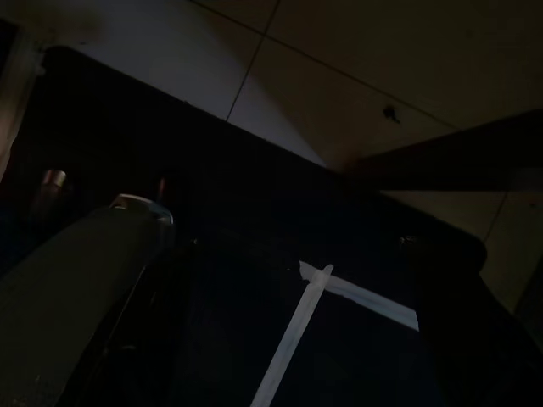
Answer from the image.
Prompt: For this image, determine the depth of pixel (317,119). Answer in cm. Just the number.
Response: 65.4

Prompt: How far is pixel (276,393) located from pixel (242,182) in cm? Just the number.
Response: 42.2

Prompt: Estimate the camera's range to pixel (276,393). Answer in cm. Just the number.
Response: 67.2

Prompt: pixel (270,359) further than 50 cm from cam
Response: yep

